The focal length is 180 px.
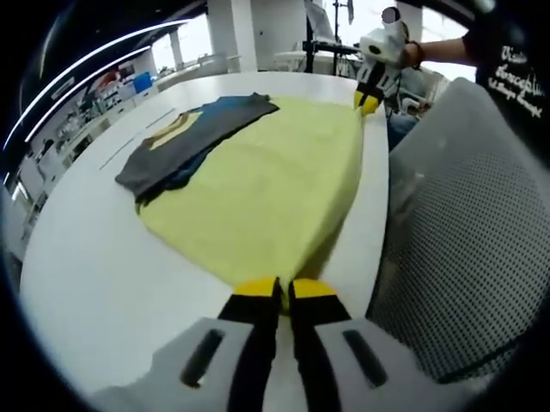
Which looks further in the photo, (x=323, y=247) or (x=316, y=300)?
(x=323, y=247)

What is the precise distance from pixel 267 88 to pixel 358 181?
41.9cm

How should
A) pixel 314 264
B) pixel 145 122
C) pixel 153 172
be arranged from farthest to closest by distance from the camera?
pixel 145 122 > pixel 153 172 > pixel 314 264

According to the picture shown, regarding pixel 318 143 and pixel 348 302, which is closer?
pixel 348 302

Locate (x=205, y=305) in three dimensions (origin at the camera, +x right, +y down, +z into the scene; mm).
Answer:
(-60, 82, 116)

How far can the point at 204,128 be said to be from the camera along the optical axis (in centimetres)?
29.4

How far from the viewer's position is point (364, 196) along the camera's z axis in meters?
0.177

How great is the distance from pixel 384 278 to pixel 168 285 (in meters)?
0.188

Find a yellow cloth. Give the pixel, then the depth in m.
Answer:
(266, 189), 0.189 m

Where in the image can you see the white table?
(86, 275)

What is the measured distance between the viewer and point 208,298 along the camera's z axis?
0.120 meters

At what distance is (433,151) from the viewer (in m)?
0.138

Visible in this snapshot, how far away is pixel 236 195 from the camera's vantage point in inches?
7.32

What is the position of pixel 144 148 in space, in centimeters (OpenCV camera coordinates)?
(-28.4, -11.0, 28.5)

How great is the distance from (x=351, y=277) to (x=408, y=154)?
17.6cm

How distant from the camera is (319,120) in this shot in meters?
0.288

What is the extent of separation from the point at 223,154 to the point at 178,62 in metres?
6.105

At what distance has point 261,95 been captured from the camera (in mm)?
367

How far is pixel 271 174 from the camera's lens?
203 mm
